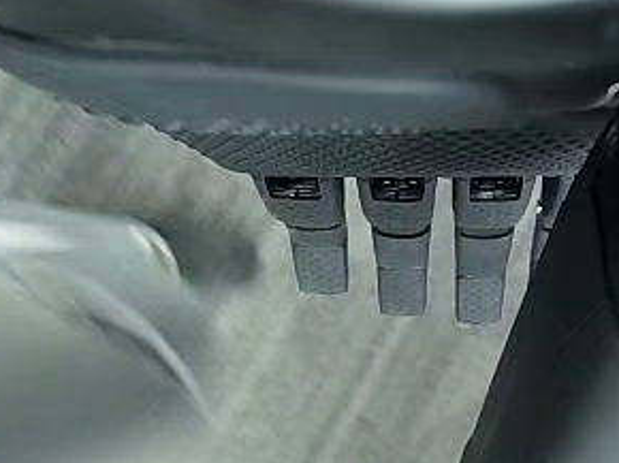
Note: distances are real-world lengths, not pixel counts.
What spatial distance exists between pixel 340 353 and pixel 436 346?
10.4 centimetres

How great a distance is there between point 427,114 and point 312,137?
0.035m

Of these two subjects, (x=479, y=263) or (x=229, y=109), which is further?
(x=479, y=263)

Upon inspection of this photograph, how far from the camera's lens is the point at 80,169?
1.910 ft

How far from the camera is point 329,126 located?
0.224 feet

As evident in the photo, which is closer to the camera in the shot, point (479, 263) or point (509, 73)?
point (509, 73)

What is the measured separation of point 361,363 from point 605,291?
59.8 cm

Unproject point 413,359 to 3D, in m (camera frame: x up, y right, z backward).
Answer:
(-0.132, 0.105, -0.649)

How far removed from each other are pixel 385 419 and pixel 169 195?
11.62 inches

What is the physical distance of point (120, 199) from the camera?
0.586 m

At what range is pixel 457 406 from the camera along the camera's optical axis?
0.665 meters

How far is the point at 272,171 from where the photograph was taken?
0.114 metres

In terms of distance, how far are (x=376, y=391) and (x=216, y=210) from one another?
233mm

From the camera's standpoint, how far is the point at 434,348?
65.5cm

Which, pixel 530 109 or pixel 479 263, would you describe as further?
pixel 479 263

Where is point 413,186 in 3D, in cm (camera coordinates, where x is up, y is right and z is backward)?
(0.9, 2.1, -13.0)

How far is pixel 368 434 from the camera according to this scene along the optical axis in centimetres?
63.9

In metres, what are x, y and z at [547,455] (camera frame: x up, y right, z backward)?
(-0.021, 0.022, -0.056)

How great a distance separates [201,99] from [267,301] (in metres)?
0.552

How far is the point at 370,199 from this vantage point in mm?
139

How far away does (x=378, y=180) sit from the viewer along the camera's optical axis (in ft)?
0.401
